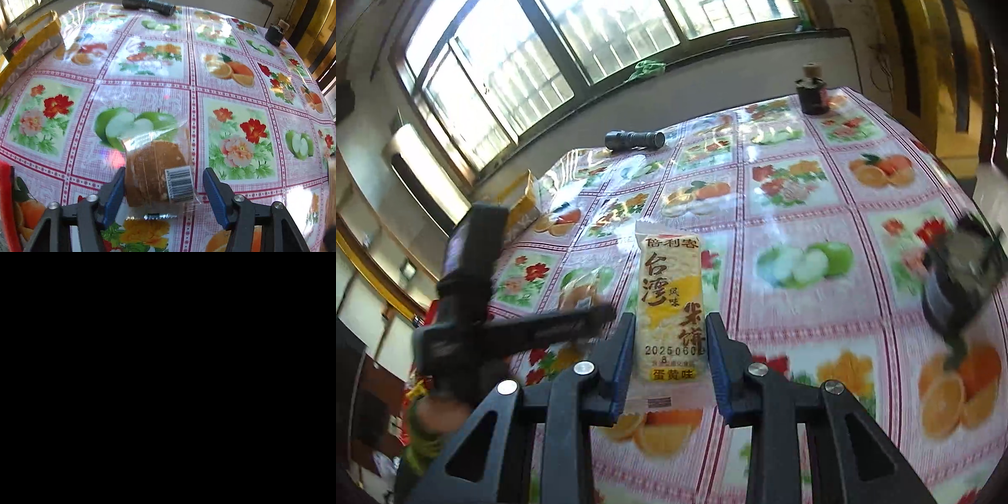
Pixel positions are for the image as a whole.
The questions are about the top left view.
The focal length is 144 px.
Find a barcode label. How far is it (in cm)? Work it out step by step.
Pixel: (181, 183)
Opposite edges: (166, 185), (192, 182)
Size in the image = √((192 − 166)² + (185 − 182)²) = 26 px
Actual size ≈ 1.9 cm
Depth = focal length × actual size / size in the image = 144 × 1.9 / 26 = 10.5 cm
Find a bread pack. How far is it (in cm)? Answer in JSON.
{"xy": [156, 168], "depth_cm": 10.1}
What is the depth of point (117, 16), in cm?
23.5
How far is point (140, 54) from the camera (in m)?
0.192
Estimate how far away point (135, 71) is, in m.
0.174
